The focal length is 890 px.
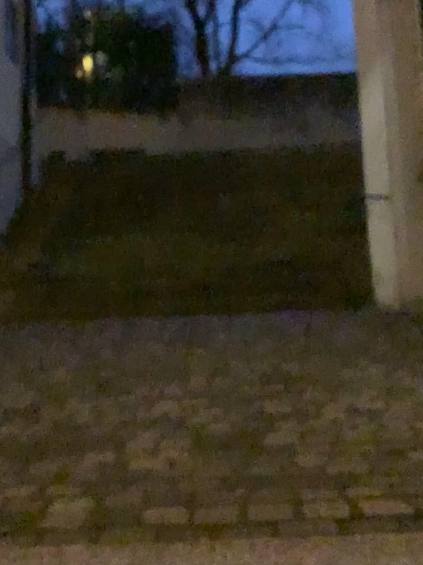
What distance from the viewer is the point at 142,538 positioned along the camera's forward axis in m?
1.61

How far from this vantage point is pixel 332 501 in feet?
5.89

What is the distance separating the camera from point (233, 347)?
162 inches

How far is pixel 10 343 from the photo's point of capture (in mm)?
4544

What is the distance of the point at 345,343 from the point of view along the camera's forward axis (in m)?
4.15

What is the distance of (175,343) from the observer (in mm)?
4335

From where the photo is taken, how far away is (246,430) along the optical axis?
2494mm

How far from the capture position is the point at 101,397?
121 inches
